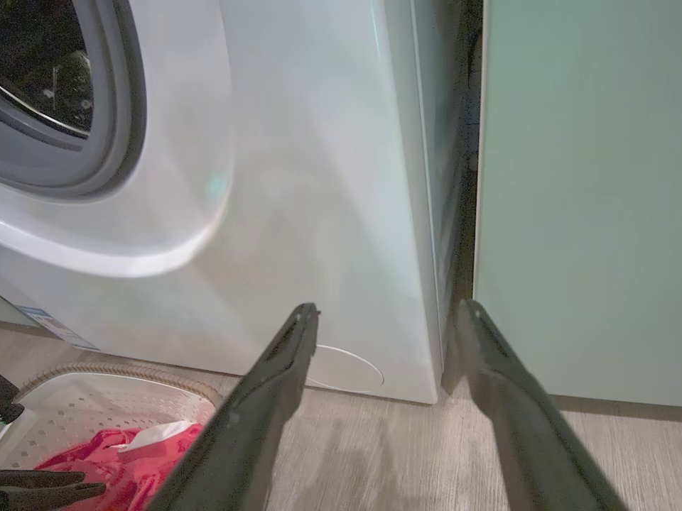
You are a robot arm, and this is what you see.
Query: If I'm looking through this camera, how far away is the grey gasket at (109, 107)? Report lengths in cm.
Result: Roughly 22.8 cm.
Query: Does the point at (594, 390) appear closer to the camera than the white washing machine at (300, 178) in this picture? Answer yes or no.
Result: No.
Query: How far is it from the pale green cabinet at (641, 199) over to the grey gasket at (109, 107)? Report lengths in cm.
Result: It's about 30.6 cm.
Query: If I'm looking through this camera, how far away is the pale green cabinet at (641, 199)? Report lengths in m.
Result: 0.151 m, roughly.
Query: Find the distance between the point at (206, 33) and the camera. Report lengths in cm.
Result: The depth is 17.2 cm.
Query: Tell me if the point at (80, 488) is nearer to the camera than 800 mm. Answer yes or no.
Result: Yes.
